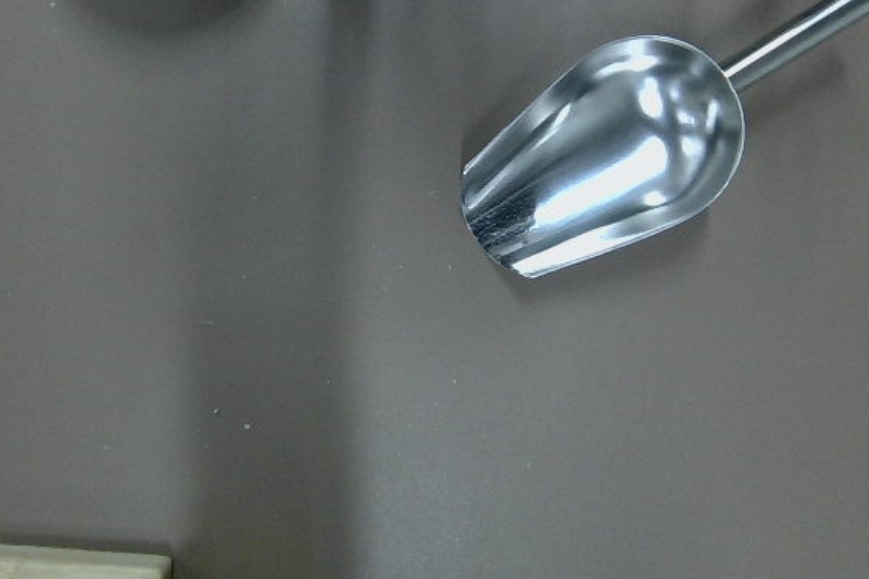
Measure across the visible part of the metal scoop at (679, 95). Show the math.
True span ≈ 8.8 cm
Edge pixels: (654, 35), (721, 193)
Span in the image = √((721 - 654)² + (193 - 35)²) = 172 px
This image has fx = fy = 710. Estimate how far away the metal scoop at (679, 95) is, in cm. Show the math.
Depth = focal length × true span / span in the image = 710 × 8.8 / 172 = 36.3 cm
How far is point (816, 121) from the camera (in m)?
0.391
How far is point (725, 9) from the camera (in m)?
0.394
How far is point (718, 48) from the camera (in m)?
0.394
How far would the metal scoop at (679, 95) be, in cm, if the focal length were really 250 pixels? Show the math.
Depth = focal length × true span / span in the image = 250 × 8.8 / 172 = 12.8 cm
